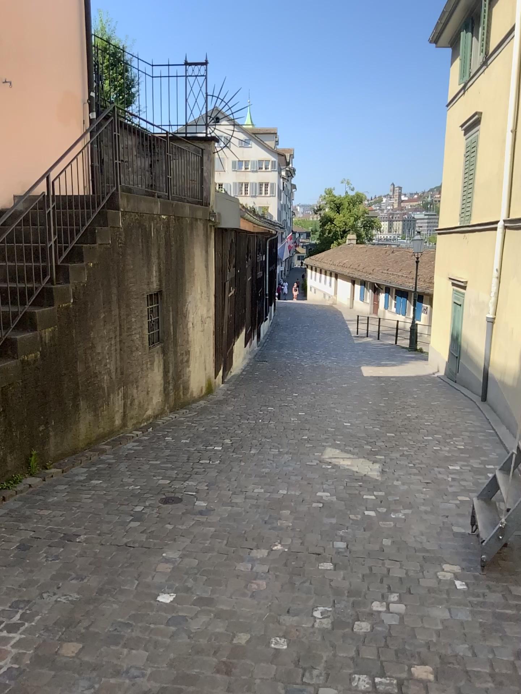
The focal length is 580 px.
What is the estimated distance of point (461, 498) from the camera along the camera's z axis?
447cm

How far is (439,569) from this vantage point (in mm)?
3258

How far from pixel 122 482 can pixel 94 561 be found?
1.49 m

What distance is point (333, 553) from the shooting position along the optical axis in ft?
11.3

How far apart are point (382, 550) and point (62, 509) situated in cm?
223

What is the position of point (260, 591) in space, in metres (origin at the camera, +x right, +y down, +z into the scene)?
(-0.01, 1.26, 2.97)

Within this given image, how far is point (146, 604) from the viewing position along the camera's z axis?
2822mm

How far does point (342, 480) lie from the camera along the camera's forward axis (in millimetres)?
4852

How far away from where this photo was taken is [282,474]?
16.4 ft

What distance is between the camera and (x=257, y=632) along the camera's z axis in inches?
102

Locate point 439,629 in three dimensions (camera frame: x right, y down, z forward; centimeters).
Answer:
(81, 130, 265)

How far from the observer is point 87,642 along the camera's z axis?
2.50m

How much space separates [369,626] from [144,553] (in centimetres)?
141

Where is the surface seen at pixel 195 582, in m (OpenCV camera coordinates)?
(-0.35, 1.25, 3.05)

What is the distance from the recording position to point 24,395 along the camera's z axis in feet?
15.6
